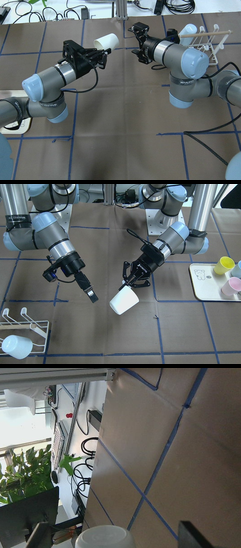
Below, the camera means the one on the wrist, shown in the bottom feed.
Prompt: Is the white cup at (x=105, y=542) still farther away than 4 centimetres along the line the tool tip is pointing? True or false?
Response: false

